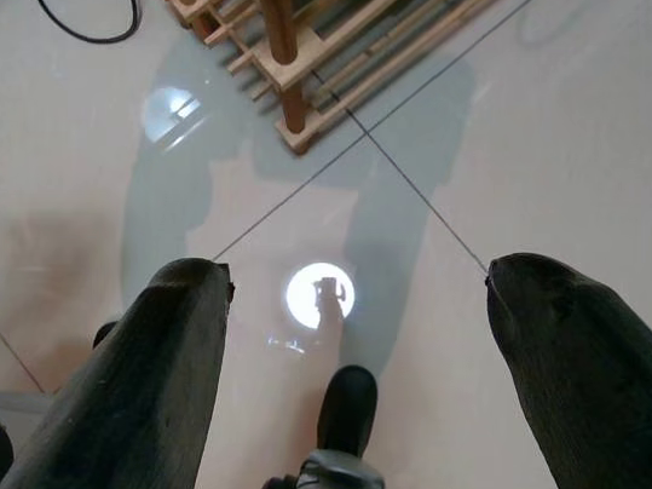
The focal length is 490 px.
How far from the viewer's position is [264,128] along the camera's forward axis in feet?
2.28

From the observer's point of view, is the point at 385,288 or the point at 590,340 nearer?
the point at 590,340

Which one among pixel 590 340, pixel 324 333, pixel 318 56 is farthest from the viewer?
pixel 324 333

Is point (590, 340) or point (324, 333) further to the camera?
point (324, 333)

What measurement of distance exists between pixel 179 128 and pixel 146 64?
109 millimetres

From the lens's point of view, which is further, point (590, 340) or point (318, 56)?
point (318, 56)

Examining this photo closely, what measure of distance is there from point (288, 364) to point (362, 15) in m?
0.45

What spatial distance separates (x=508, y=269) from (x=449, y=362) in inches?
24.10

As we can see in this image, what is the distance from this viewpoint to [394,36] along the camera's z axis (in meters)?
0.67

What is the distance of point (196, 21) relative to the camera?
639 millimetres

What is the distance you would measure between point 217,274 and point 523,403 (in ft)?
0.20

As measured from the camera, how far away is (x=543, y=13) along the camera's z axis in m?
0.70

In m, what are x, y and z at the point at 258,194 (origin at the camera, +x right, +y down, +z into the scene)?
(-0.097, -0.072, 0.691)

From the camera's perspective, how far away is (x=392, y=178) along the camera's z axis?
689 mm

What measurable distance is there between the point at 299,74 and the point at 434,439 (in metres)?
0.50

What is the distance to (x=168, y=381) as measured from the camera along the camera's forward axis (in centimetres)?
6.4

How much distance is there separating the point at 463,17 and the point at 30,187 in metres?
0.68

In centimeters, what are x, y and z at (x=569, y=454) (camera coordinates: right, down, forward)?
(3.7, 3.2, 7.4)

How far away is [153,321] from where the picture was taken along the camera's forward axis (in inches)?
2.76

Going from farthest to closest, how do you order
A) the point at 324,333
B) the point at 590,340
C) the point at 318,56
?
the point at 324,333 → the point at 318,56 → the point at 590,340

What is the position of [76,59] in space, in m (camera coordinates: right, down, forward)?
(-0.371, -0.274, 0.706)

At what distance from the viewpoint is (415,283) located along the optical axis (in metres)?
0.68

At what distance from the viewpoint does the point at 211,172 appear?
2.274 ft
